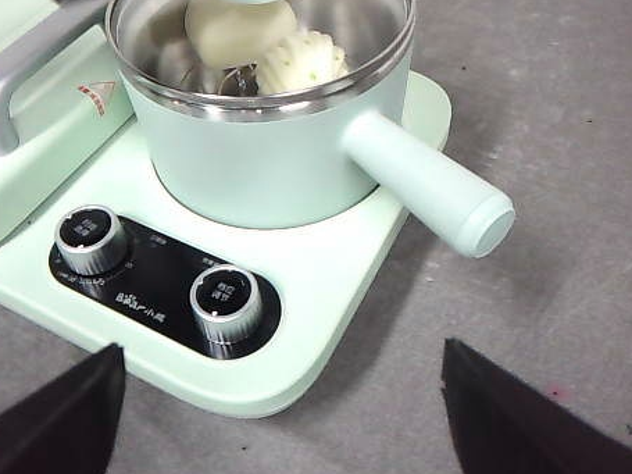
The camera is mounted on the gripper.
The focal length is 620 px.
Q: Where is the lid near x=286, y=25 relative to my fingertips, in my own frame? Tell me briefly.
A: Approximately 0.3 cm right, 4.1 cm up and 28.0 cm forward.
